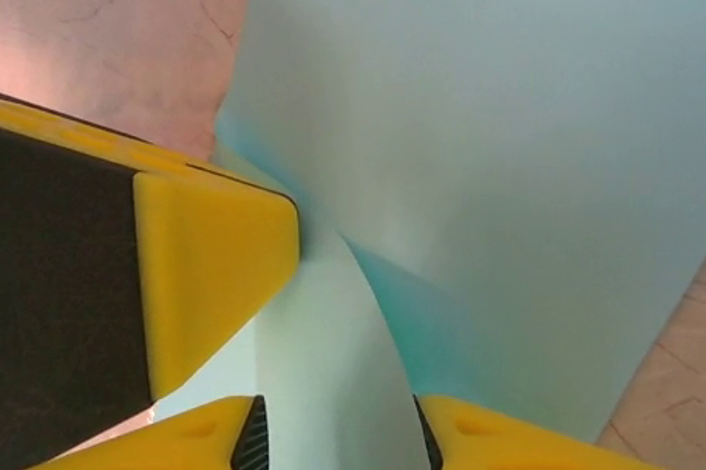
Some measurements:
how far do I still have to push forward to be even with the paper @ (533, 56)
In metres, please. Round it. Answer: about 0.02 metres
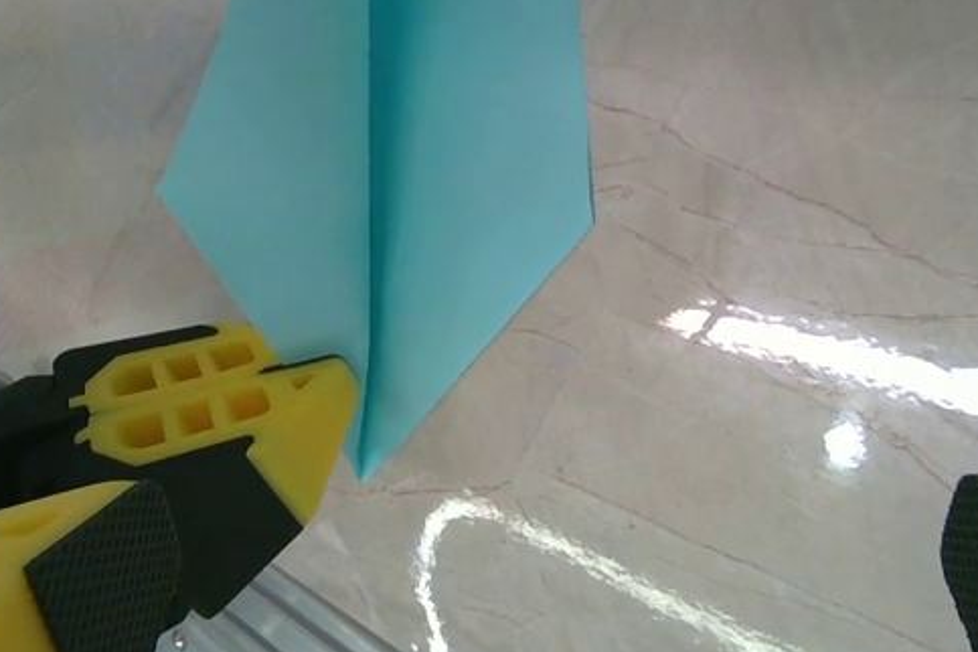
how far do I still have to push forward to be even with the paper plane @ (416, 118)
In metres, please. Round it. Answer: about 0.12 metres
